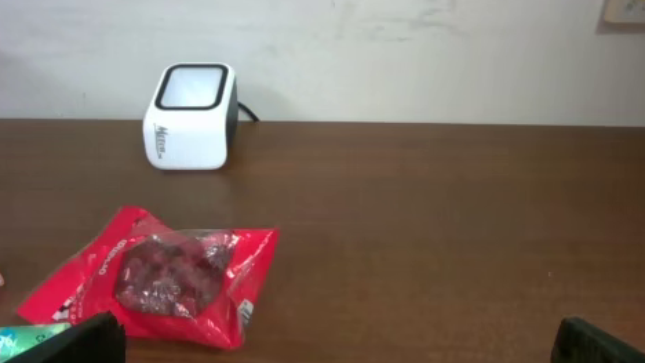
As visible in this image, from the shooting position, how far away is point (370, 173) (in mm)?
501

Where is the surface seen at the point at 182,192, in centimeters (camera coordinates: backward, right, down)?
(-46.9, -14.5, 1.1)

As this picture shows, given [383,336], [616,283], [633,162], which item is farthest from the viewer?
[633,162]

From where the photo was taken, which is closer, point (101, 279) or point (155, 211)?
point (101, 279)

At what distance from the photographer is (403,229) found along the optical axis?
0.41 m

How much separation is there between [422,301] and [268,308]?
0.374 ft

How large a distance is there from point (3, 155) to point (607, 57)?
29.98 inches

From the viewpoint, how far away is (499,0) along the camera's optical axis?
531 mm

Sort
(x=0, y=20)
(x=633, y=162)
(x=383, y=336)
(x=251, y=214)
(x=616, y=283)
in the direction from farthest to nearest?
(x=0, y=20) → (x=633, y=162) → (x=251, y=214) → (x=616, y=283) → (x=383, y=336)

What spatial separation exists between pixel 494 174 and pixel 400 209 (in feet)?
0.44

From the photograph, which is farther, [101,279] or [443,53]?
[443,53]

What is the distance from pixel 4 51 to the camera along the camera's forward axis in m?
0.60

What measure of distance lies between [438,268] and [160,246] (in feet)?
0.70

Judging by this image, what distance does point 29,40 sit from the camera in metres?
0.59

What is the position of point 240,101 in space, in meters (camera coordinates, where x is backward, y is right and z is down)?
(-0.617, -0.112, -0.110)

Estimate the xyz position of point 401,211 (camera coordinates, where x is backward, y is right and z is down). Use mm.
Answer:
(-435, 77, 30)

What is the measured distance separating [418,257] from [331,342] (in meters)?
0.11

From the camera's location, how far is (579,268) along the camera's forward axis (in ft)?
1.18

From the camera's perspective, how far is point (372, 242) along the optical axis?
39.4cm

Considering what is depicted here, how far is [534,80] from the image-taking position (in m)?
0.58

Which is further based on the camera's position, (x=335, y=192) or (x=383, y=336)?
(x=335, y=192)

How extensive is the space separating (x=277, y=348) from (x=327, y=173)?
0.24m

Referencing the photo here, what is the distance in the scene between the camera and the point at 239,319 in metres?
0.30
